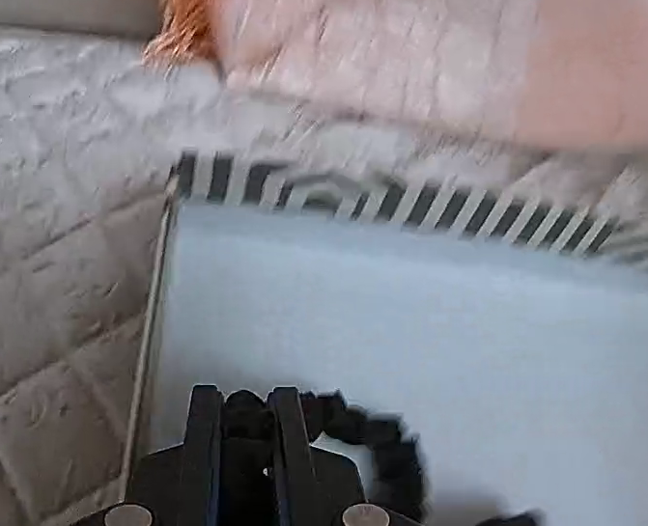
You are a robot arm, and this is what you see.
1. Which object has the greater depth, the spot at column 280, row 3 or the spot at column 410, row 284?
The spot at column 280, row 3.
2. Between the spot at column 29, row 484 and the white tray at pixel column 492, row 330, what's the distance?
0.146 m.
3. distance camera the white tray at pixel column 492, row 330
0.190 m.
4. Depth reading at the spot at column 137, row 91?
0.233 m.
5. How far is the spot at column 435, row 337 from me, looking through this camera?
0.182 m.
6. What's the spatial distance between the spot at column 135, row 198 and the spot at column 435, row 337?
0.108 m.
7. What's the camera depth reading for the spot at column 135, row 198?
0.193 m.
